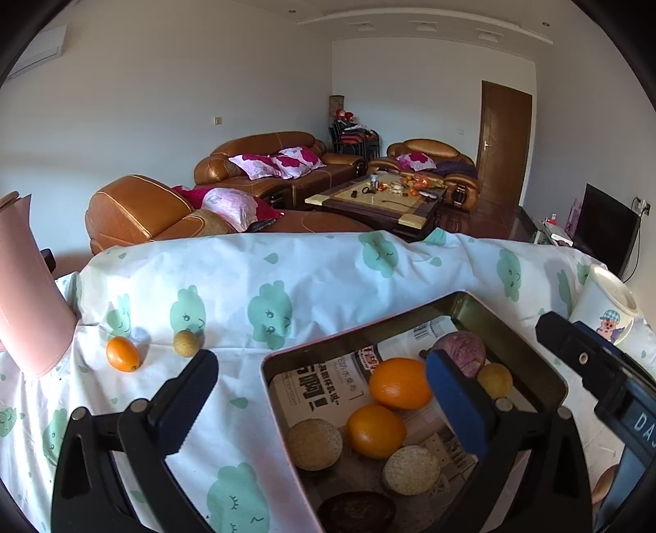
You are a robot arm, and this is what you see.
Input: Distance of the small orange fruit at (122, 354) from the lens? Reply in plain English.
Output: About 176 millimeters from the camera.
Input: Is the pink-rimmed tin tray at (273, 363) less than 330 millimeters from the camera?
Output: yes
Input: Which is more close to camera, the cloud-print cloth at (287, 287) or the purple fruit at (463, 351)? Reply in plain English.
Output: The purple fruit.
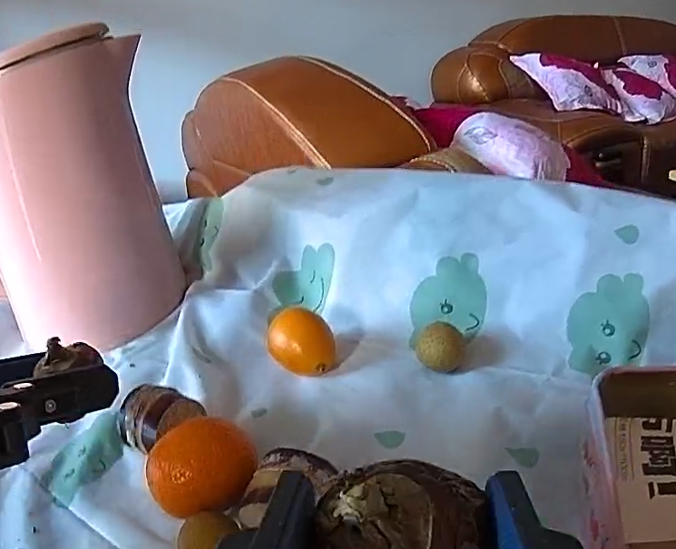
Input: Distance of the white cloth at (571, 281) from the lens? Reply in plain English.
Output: About 276 millimeters from the camera.
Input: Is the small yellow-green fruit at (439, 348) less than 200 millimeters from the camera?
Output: no
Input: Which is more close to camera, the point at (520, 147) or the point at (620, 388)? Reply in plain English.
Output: The point at (620, 388).
